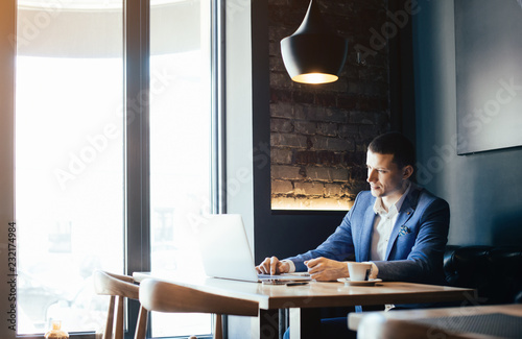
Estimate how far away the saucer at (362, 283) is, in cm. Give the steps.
Edges: (337, 281), (381, 282)
Physical size ~ 15.5 cm
Size in the image = sqrt((381 - 337)**2 + (282 - 281)**2) = 44 px
Focal length ~ 590 px
Depth = focal length * physical size / size in the image = 590 * 15.5 / 44 = 207.8 cm
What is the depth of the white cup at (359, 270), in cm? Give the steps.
Edges: (347, 267), (372, 267)
Physical size ~ 8.6 cm
Size in the image = 372 - 347 = 25 px
Depth = focal length * physical size / size in the image = 590 * 8.6 / 25 = 203.0 cm
